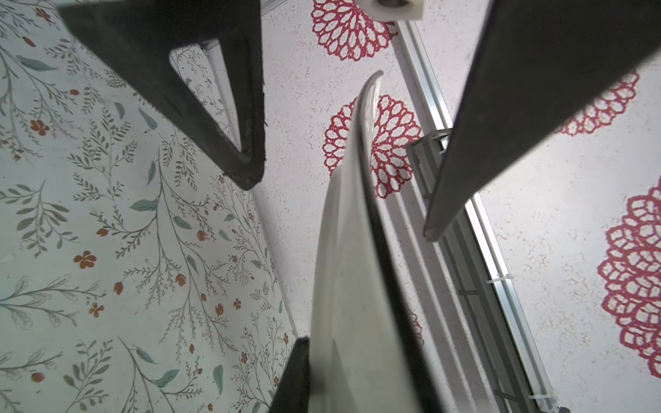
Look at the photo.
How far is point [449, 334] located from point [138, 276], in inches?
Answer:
21.0 inches.
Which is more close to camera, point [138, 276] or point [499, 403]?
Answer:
Point [138, 276].
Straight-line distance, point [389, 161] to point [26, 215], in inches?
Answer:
20.1 inches.
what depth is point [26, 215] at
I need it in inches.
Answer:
8.6 inches.
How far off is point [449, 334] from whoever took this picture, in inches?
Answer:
20.3 inches.
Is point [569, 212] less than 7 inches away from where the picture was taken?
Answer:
No.
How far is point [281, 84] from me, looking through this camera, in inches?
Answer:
23.5 inches.
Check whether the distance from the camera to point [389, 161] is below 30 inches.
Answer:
Yes.
